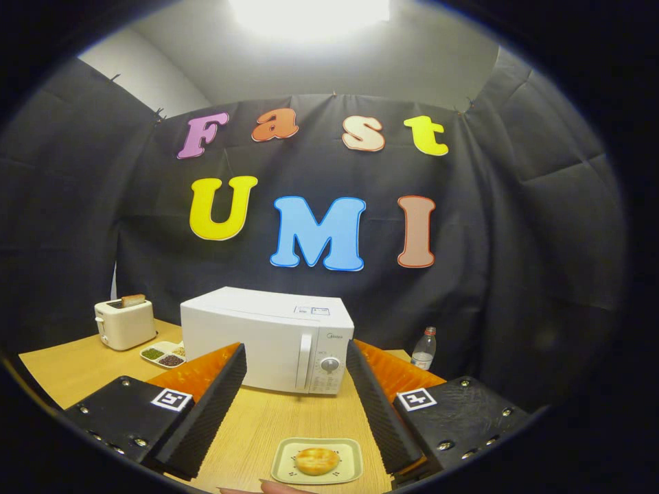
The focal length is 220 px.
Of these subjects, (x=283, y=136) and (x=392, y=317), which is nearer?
(x=392, y=317)

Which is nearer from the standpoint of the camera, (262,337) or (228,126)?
(262,337)

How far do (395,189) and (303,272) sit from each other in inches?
19.52

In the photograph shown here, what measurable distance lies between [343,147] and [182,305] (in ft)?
2.80

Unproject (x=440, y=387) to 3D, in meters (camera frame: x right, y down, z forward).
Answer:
(0.052, 0.068, 0.070)

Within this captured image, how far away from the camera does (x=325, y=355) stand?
1.398 ft

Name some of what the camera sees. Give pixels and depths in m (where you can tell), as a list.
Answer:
- plastic water bottle (423, 348)
- white toaster (123, 324): 0.427 m
- white microwave (265, 339): 0.421 m
- wooden table (79, 367)
- small square plate (285, 466)
- vertical handle (303, 362): 0.405 m

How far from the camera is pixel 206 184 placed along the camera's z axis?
82.9 centimetres

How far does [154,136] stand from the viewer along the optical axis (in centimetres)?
86.4

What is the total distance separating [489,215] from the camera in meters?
0.71

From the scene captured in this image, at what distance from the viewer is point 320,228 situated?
2.619 ft

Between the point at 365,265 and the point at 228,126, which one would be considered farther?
the point at 228,126

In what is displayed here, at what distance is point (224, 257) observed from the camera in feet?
2.61

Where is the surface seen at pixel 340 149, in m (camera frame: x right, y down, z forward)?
(0.057, -0.454, 0.841)

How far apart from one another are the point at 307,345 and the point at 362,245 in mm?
468

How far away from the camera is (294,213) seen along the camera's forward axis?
31.84 inches

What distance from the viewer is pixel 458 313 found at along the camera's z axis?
2.298ft

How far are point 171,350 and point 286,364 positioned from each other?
43.6 centimetres
